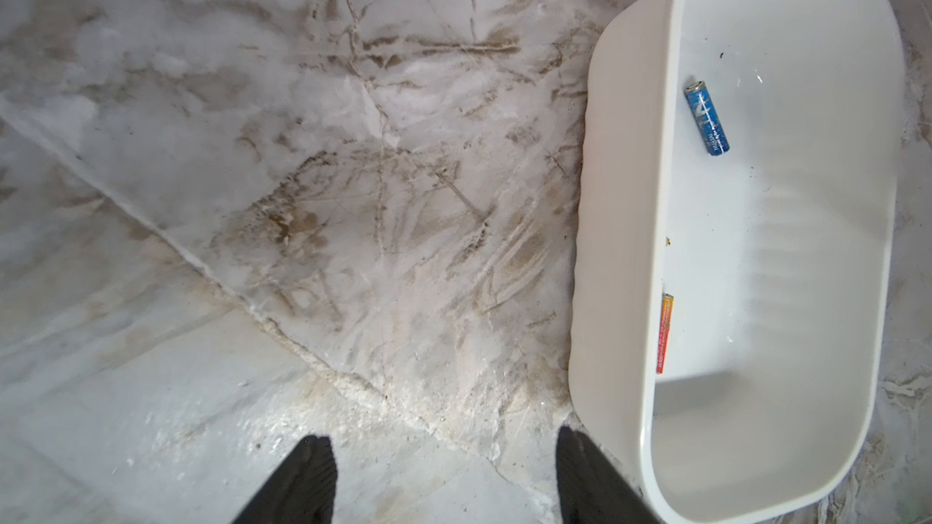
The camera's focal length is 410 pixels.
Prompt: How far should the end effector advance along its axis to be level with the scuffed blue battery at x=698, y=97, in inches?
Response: About 7.2 inches

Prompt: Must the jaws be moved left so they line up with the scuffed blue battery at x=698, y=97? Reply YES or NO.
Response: NO

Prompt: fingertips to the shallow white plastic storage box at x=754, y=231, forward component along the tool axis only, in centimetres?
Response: About 17.0 centimetres

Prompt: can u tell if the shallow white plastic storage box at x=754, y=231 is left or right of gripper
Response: Right

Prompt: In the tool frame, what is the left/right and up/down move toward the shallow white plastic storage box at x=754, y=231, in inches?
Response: 7.8 inches right and 1.4 inches down

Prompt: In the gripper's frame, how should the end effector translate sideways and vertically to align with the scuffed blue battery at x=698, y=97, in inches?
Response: 5.8 inches right and 1.6 inches up

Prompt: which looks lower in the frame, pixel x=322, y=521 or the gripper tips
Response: Pixel x=322, y=521

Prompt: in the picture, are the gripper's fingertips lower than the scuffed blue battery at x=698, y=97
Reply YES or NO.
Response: YES

